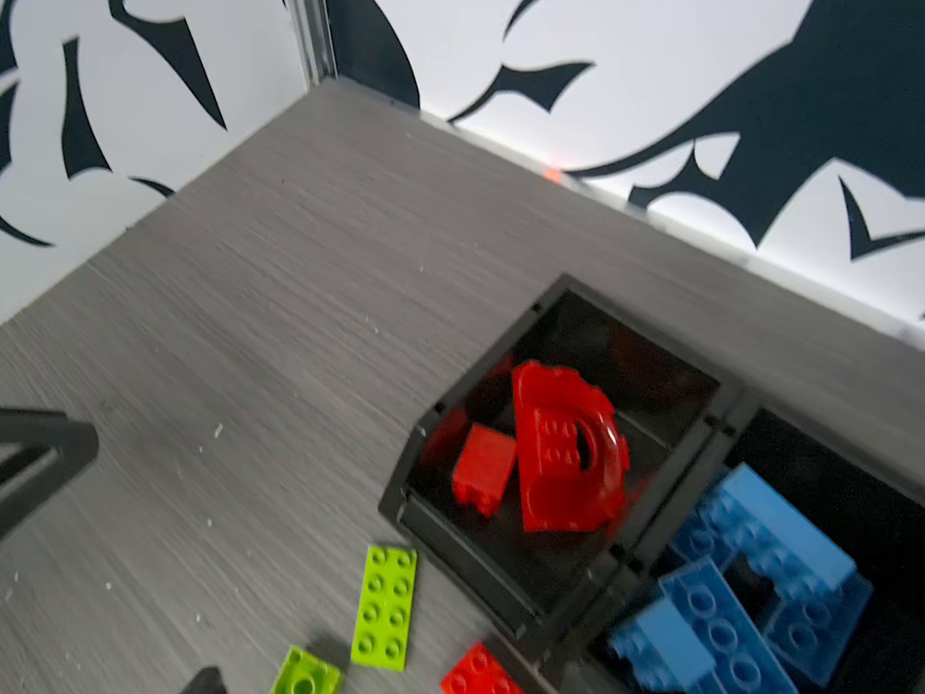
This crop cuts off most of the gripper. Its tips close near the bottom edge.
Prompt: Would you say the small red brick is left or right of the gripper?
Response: Right

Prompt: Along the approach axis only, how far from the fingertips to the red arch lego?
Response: 19.0 cm

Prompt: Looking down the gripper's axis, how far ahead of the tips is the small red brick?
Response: 19.8 cm

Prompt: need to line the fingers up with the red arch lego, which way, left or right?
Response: Right

